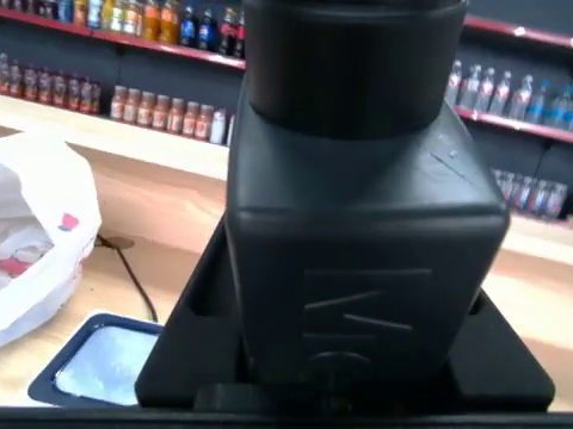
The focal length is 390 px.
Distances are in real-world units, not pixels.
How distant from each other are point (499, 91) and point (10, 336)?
1.97 metres

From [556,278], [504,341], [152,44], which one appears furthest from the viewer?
[152,44]

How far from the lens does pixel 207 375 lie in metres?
0.07

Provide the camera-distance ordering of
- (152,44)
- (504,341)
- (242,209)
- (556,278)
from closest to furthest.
(242,209) < (504,341) < (556,278) < (152,44)

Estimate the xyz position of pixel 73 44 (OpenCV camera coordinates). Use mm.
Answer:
(-1074, -857, 1959)

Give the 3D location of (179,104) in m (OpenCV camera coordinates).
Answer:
(-0.505, -0.519, 1.835)

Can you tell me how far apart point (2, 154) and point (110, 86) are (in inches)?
70.69

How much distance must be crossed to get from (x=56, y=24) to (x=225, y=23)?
0.76 meters

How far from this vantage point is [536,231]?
0.47 metres

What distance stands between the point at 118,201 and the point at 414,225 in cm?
64.5

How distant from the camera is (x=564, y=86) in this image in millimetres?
1825

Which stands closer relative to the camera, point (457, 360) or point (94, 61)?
point (457, 360)

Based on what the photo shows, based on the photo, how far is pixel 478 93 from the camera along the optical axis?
1.75 metres

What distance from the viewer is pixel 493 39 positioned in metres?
1.83

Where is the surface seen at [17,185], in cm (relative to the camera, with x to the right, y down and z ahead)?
(-34.1, -3.7, 49.3)

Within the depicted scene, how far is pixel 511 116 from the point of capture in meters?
1.76

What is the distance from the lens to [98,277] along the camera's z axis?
49.8 cm

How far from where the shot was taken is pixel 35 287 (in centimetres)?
34.6

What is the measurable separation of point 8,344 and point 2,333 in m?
0.03

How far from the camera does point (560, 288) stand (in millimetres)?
525

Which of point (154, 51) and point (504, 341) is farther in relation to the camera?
point (154, 51)

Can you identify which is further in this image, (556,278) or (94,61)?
(94,61)

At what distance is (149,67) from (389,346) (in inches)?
84.68
